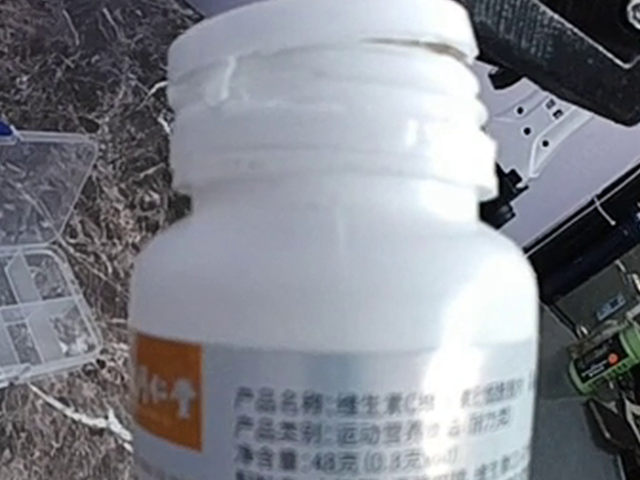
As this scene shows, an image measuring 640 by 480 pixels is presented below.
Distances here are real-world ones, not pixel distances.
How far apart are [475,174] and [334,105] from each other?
18 millimetres

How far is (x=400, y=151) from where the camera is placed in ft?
0.211

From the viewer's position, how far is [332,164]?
6.3 centimetres

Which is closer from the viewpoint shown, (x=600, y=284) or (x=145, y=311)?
(x=145, y=311)

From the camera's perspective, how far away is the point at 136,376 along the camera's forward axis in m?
0.067

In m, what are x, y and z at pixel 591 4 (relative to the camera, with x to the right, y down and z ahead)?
(0.054, -0.046, 0.116)

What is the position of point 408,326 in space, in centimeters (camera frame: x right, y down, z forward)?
(0.8, 0.8, 5.8)

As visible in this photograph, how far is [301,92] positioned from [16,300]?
0.284m

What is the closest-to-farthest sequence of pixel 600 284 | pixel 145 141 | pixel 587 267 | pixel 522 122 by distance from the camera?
1. pixel 145 141
2. pixel 522 122
3. pixel 587 267
4. pixel 600 284

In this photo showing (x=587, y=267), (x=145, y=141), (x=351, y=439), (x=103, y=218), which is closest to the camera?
(x=351, y=439)

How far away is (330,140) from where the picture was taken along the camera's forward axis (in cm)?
6.3

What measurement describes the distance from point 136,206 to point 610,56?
1.147 ft

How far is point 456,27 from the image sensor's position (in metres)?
0.070

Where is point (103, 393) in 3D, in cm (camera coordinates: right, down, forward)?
(-10.8, 7.8, 31.1)

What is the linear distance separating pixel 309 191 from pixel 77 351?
0.284 metres

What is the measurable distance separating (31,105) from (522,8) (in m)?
0.375

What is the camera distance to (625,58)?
0.115 m

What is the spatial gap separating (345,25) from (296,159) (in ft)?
0.048

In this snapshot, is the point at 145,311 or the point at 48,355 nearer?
the point at 145,311

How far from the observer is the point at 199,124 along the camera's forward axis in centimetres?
6.8

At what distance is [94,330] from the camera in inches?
12.98

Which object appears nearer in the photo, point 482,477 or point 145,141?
point 482,477

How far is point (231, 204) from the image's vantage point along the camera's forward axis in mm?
65
